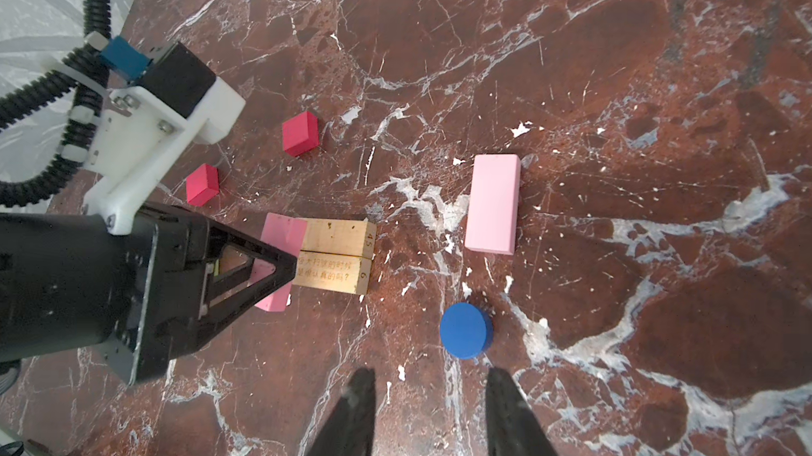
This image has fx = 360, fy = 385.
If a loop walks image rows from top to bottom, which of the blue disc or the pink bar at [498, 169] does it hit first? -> the pink bar
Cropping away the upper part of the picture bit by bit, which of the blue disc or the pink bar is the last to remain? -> the blue disc
